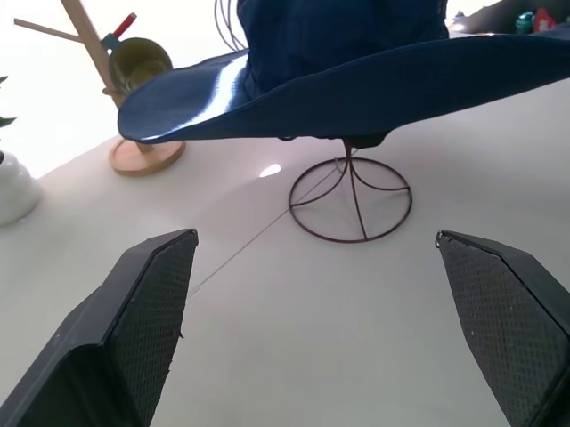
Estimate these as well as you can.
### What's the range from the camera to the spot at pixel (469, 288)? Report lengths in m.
0.087 metres.

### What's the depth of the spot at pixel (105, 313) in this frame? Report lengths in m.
0.061 metres, roughly.

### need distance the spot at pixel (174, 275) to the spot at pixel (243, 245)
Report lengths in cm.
roughly 35.2 centimetres

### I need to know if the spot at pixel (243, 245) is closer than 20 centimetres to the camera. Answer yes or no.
no

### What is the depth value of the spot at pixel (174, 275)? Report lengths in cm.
It's 8.4 centimetres away.

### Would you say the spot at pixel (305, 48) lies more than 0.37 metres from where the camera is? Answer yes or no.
no

